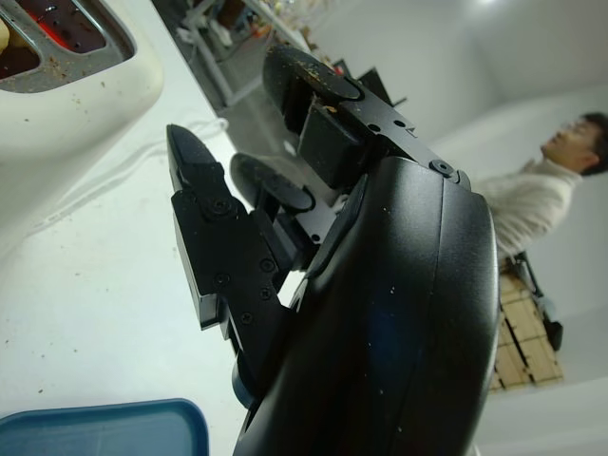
**Question:** What distance separates point (416, 104) from point (97, 292)?
A: 5.4 ft B: 25.8 ft C: 11.8 ft D: 56.4 ft
**Answer:** C

**Question:** Let me know the depth of point (138, 221).
A: 0.5 ft B: 0.1 ft C: 0.9 ft D: 0.2 ft
**Answer:** C

**Question:** how far is it point (488, 111) to point (525, 325)
A: 3.5 ft B: 13.9 ft C: 7.0 ft
**Answer:** C

**Question:** From the camera's point of view, which is nearer: point (416, 104) or point (525, 325)?
A: point (525, 325) B: point (416, 104)
**Answer:** A

**Question:** What's the range from the camera to point (97, 292)?
A: 0.7 ft B: 0.5 ft
**Answer:** A

**Question:** Does point (23, 28) appear deeper in the image than point (544, 419)?
A: Yes B: No
**Answer:** B

**Question:** Say the depth of point (488, 111).
A: 9.5 ft B: 4.4 ft C: 20.3 ft
**Answer:** A

